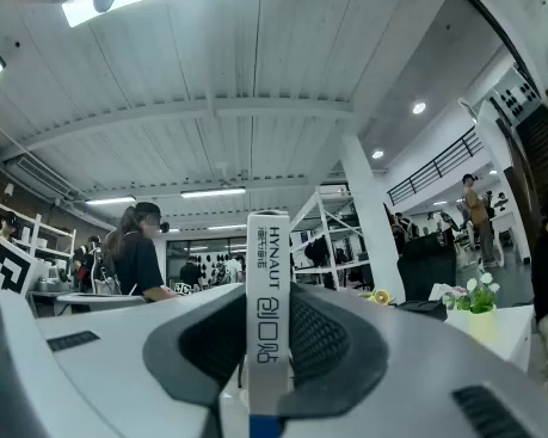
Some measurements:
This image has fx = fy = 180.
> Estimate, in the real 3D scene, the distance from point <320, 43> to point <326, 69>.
32 cm
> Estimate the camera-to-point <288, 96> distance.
181 cm
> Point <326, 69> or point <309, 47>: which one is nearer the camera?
point <309, 47>
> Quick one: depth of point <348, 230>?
220 cm
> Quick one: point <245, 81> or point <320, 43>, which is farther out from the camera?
point <245, 81>
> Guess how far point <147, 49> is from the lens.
100 cm
